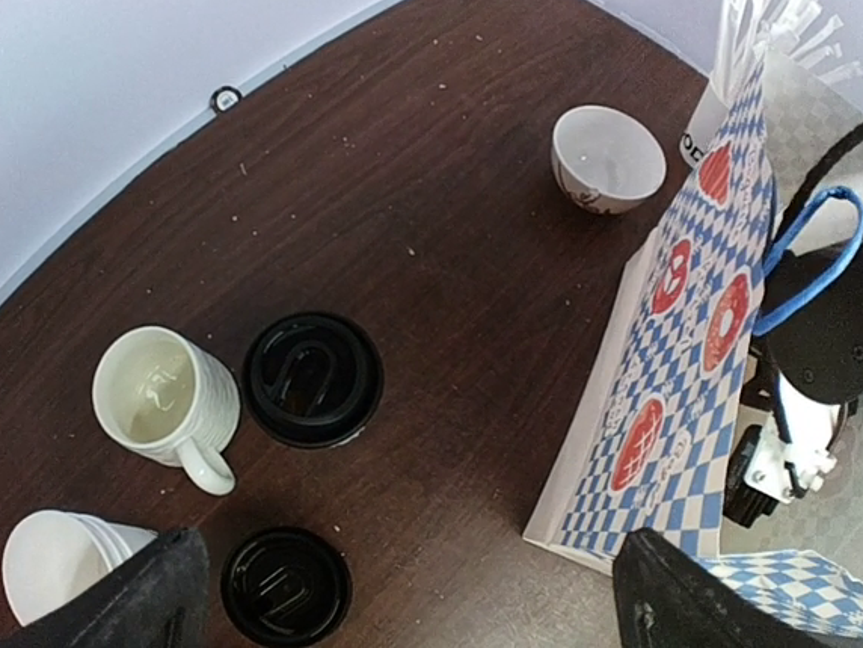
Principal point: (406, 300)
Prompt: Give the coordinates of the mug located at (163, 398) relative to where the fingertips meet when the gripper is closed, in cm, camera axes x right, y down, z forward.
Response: (-21.2, 3.2, 30.7)

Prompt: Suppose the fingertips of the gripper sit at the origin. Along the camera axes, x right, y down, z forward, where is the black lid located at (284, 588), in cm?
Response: (-8.8, 15.0, 21.9)

